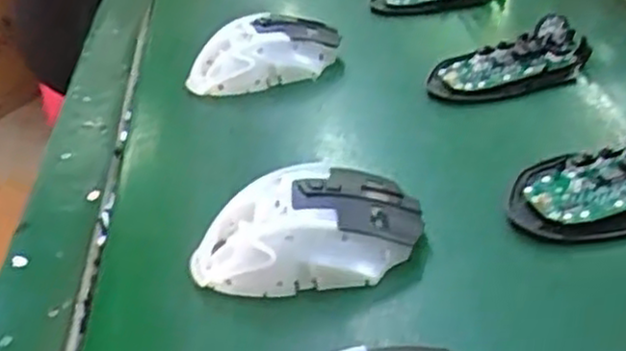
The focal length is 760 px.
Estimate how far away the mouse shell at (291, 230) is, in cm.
38.2
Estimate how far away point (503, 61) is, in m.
0.512
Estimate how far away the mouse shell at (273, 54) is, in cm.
57.5
